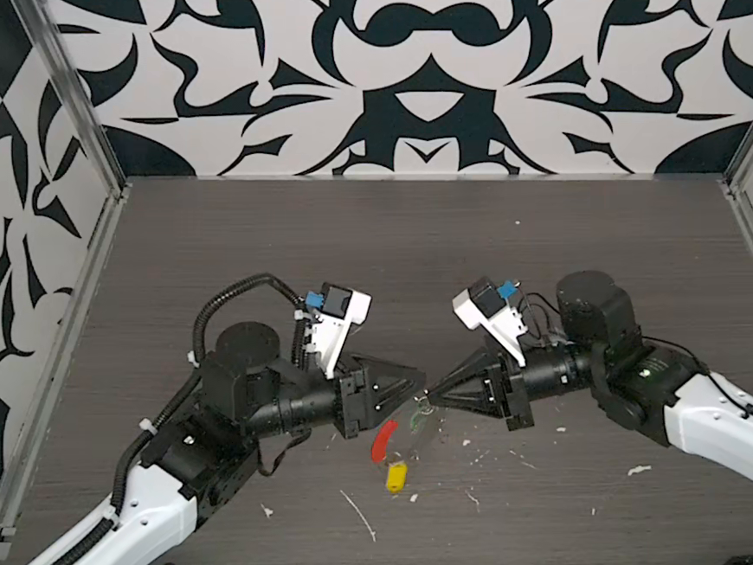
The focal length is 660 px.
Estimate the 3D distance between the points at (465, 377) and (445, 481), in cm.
26.5
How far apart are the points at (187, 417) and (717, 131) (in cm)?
103.7
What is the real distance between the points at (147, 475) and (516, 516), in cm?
49.7
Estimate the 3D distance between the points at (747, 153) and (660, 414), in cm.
80.4
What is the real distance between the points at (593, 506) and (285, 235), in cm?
67.4
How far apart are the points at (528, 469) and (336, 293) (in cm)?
42.2
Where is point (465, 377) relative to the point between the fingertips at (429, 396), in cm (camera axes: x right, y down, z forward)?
3.6, -2.5, -2.1
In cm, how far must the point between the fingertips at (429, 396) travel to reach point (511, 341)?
10.7
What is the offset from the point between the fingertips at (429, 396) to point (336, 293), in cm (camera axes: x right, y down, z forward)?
-9.5, -11.4, -4.9
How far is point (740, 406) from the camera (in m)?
0.548
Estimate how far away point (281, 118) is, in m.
1.168
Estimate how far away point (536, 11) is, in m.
1.020
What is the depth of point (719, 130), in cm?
119.4
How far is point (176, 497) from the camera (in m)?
0.532
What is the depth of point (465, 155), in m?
1.243
